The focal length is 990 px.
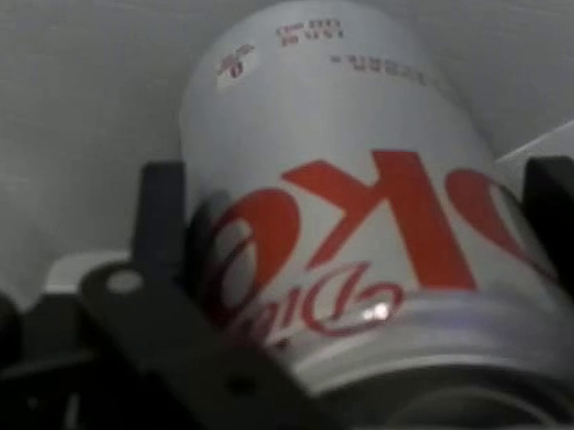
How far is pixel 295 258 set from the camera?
0.451 ft

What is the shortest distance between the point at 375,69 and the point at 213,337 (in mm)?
78

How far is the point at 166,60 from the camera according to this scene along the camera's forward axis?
223mm

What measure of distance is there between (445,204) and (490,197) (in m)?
0.01

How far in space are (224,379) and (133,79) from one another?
0.14 m

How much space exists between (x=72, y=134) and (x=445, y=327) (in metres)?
0.13

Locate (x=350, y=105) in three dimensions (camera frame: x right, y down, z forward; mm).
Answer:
(10, -18, 161)

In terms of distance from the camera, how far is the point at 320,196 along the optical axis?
14.5cm

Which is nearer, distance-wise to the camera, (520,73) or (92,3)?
(92,3)

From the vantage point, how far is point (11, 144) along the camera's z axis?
0.760 ft

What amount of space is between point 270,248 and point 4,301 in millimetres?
40

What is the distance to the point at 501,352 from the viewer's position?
0.416 feet

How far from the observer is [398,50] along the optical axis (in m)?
0.18

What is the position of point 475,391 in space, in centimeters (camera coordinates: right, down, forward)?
(2.2, 2.1, 12.4)

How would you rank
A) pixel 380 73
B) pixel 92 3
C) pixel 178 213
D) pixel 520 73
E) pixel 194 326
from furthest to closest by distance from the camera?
pixel 520 73, pixel 92 3, pixel 380 73, pixel 178 213, pixel 194 326

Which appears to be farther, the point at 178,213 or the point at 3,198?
the point at 3,198

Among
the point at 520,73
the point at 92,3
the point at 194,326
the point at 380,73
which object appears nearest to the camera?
the point at 194,326

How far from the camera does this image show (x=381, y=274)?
0.432ft

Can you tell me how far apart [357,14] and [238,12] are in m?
0.04

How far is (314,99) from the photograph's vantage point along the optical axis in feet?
0.54

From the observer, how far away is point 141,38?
8.65 inches

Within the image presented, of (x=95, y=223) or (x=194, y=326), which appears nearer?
(x=194, y=326)

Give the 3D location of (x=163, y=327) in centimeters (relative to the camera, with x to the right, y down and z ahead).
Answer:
(-1.4, 1.2, 11.2)
